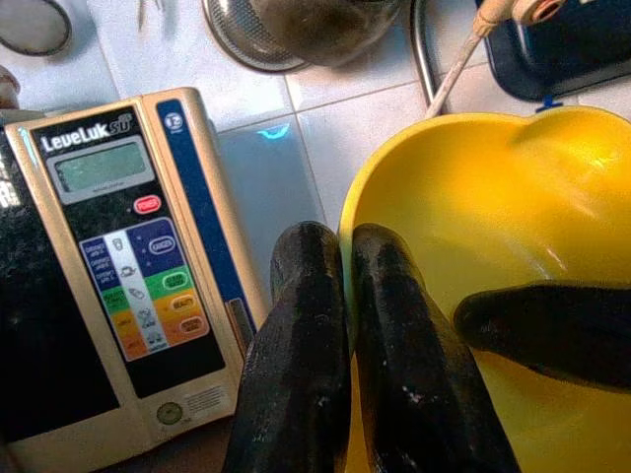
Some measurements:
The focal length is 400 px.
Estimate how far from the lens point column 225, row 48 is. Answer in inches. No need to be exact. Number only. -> 18
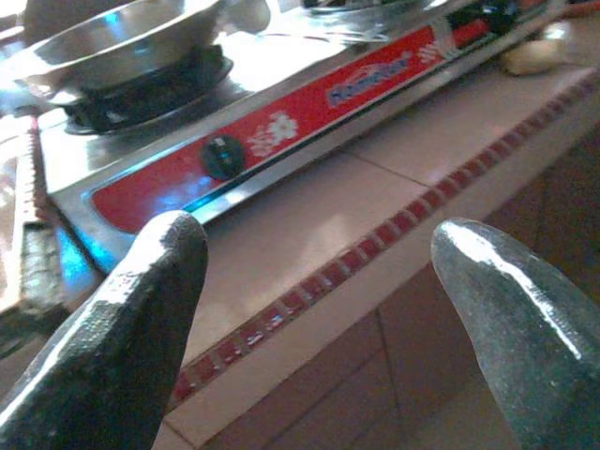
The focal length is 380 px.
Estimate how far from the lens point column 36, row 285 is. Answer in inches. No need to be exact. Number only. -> 8
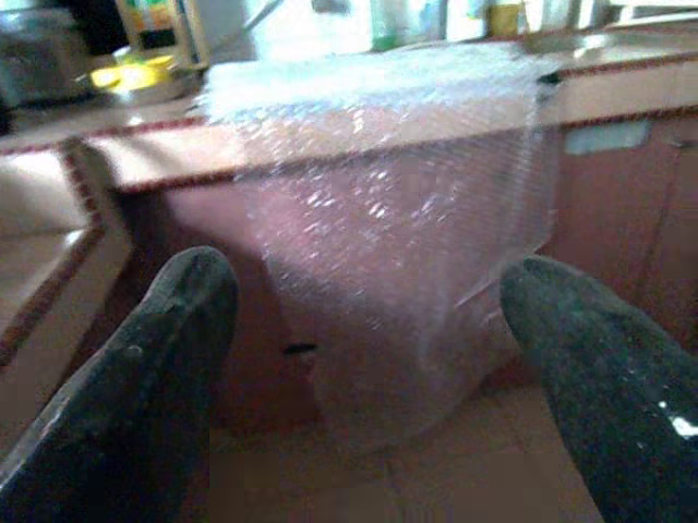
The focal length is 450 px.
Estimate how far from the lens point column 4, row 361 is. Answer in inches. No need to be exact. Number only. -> 14
